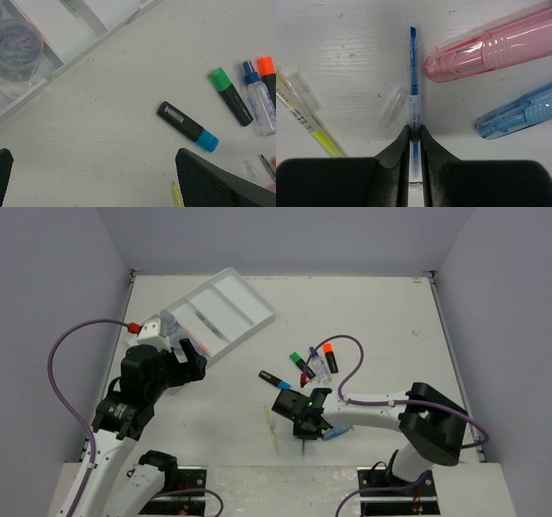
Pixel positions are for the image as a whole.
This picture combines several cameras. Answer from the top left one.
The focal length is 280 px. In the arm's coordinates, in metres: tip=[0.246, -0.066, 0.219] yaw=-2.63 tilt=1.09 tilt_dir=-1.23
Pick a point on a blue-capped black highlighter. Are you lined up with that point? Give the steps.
Blue-capped black highlighter: pixel (186, 126)
Where the gripper would land if lowered straight down: (46, 174)
Error right in the picture ~ 0.200 m
Error up in the picture ~ 0.071 m
Picture right, in the arm's axes = (cos(yaw), sin(yaw)) = (cos(-2.63), sin(-2.63)) = (-0.872, -0.490)
Picture up, in the arm's axes = (-sin(yaw), cos(yaw)) = (0.490, -0.872)
Move = error right * picture right + error up * picture up = 0.200 * (-0.872, -0.490) + 0.071 * (0.490, -0.872) = (-0.140, -0.160) m
Target = tip + move = (0.246, -0.066) + (-0.140, -0.160) = (0.106, -0.226) m
Length of the move = sqrt((-0.140)**2 + (-0.160)**2) = 0.213 m
Lined up (within 0.02 m)? 0.213 >= 0.02, so no
